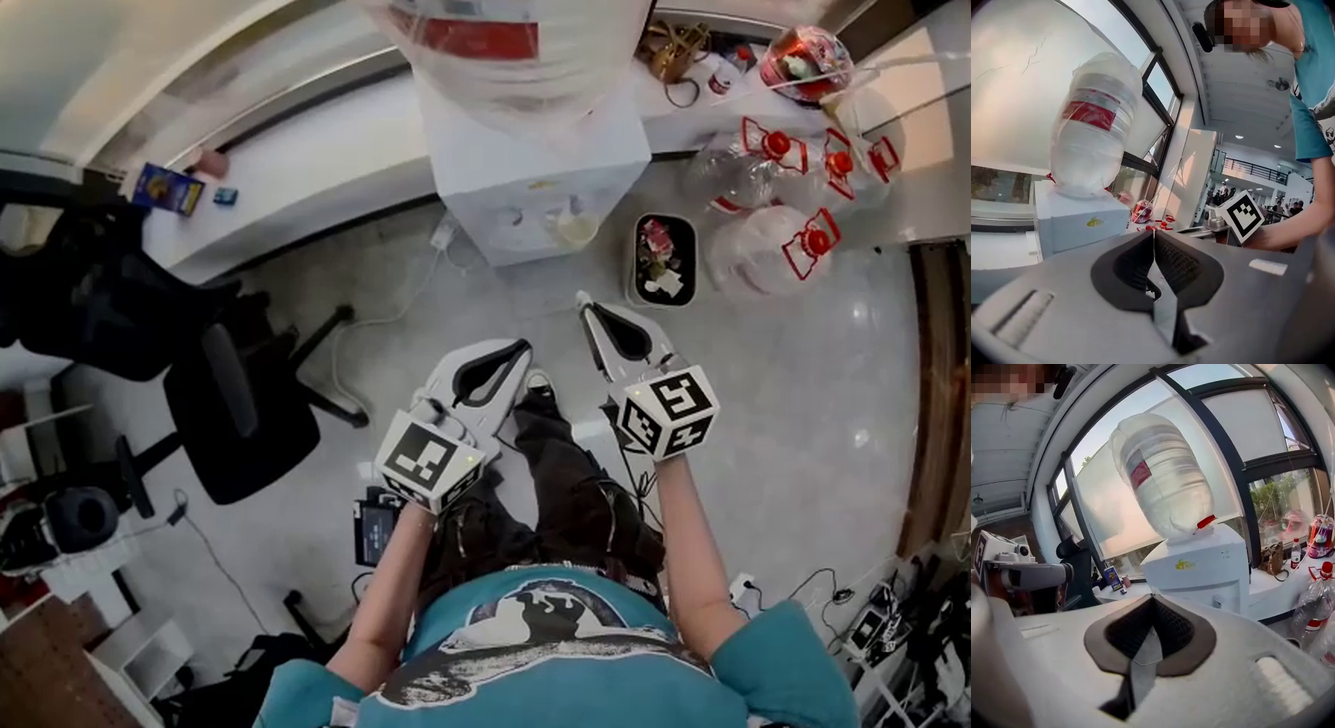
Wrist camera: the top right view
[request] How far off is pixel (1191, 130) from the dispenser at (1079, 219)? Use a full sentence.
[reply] As the crow flies, the dispenser at (1079, 219) to pixel (1191, 130) is 1.69 m.
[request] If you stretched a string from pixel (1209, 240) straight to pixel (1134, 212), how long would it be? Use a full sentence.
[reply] Taking depth into account, pixel (1209, 240) and pixel (1134, 212) are 1.20 m apart.
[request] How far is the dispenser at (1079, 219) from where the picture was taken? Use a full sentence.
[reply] The dispenser at (1079, 219) has a depth from the camera of 0.23 m.
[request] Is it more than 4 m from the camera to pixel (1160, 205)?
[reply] nope
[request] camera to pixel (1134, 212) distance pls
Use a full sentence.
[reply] In this image, the depth of pixel (1134, 212) is roughly 1.27 m.
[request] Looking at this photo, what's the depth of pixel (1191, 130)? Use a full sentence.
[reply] From where the picture was taken, pixel (1191, 130) is about 1.46 m away.
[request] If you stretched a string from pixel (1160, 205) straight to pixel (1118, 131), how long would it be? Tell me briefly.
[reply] Straight-line distance, pixel (1160, 205) to pixel (1118, 131): 1.40 m.
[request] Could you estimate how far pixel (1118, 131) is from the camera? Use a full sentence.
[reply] In this image, the depth of pixel (1118, 131) is roughly 0.29 m.
